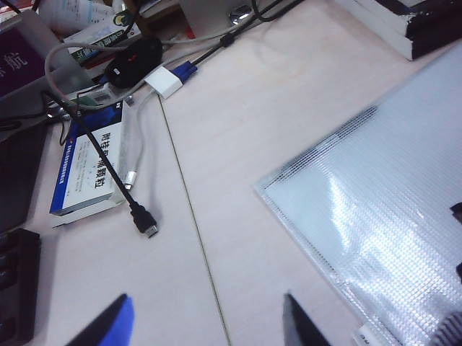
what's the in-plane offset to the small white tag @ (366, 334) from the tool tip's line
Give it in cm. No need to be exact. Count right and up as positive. +11, -16
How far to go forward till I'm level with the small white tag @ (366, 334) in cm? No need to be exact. 10
